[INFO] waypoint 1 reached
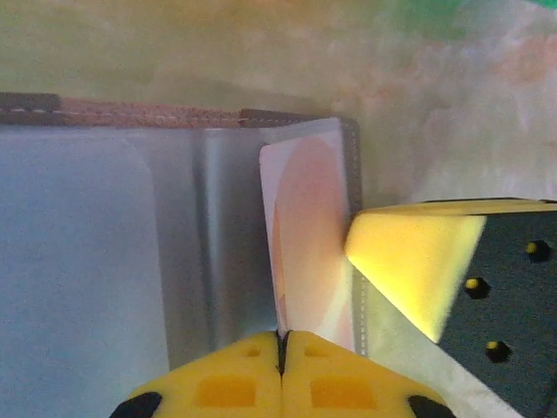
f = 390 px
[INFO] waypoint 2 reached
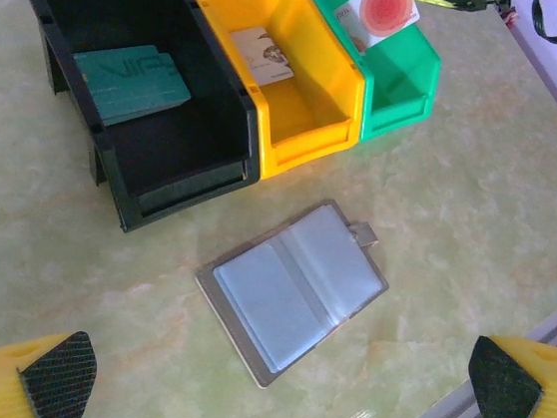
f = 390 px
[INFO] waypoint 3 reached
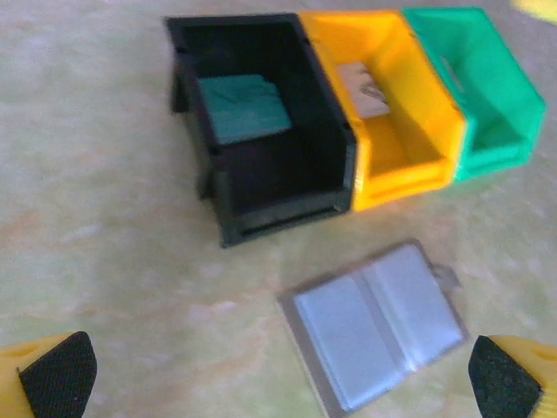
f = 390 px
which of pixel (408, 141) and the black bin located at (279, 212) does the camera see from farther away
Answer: Pixel (408, 141).
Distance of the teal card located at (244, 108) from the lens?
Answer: 37.4 cm.
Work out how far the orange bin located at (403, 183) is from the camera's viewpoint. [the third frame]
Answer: 36.0 cm.
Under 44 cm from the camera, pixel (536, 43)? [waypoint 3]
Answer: No.
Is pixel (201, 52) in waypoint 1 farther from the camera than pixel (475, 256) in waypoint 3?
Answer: No.
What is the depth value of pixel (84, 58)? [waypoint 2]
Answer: 33.5 cm.
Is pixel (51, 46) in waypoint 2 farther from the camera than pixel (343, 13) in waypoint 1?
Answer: Yes.
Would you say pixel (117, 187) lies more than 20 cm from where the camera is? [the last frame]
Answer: Yes.
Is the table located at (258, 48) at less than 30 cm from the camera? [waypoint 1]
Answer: Yes.
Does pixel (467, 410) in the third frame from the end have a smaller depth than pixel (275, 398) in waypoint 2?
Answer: Yes.
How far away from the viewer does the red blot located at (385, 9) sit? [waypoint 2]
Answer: 39.4 cm.
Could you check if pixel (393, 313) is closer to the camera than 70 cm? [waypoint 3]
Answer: Yes.
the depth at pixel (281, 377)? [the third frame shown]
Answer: 30.2 cm.
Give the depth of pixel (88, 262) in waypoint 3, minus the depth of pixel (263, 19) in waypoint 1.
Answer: 17.4 cm.
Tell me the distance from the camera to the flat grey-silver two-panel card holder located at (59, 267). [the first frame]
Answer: 8.9 cm.
